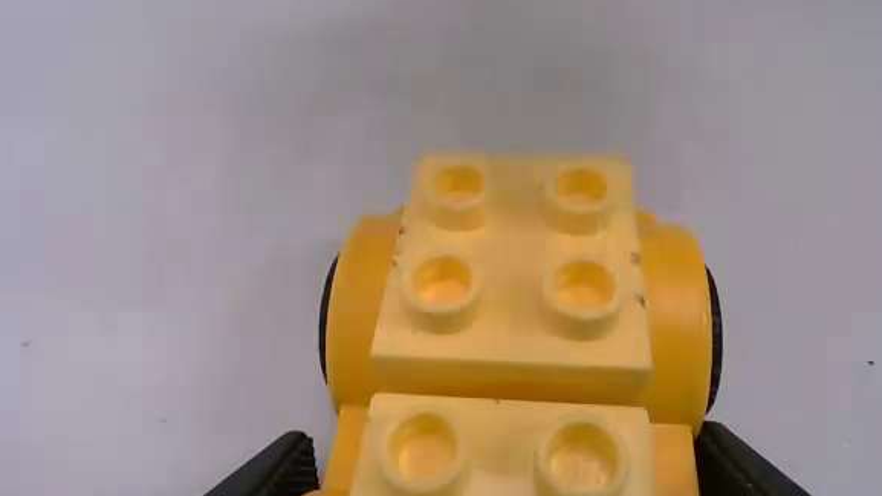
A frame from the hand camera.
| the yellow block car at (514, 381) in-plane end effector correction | Right 0.001 m, up 0.027 m. |
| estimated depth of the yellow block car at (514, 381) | 0.070 m. |
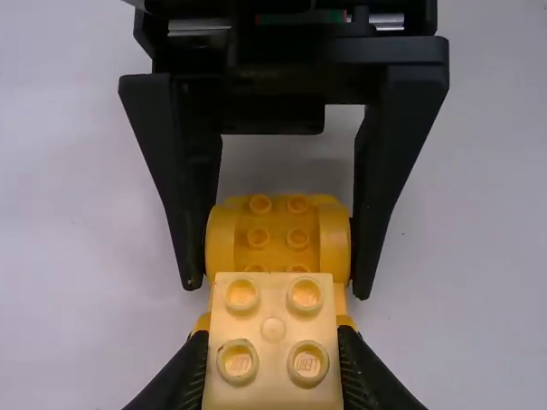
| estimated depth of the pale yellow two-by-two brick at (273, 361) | 0.081 m. |
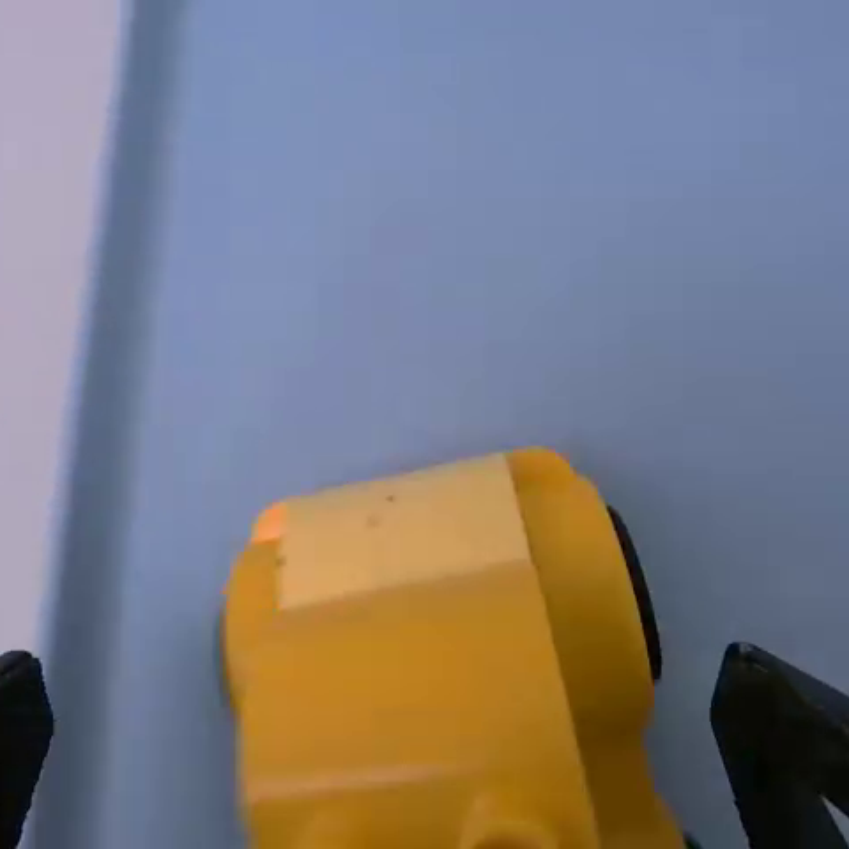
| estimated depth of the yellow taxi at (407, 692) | 0.077 m. |
